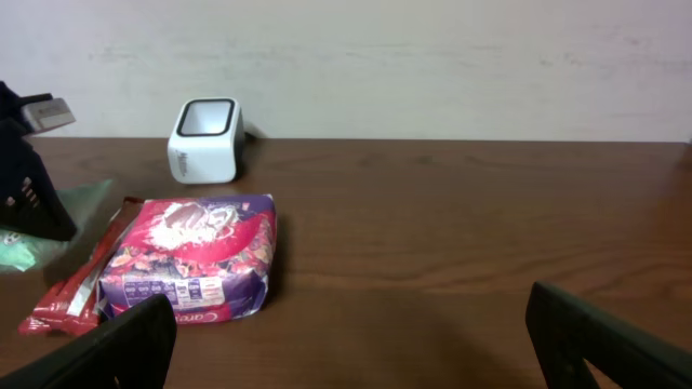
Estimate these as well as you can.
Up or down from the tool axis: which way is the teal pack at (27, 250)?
down
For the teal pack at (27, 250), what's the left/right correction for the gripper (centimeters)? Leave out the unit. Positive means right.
-26.0
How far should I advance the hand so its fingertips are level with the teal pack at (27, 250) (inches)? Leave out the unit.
6.5
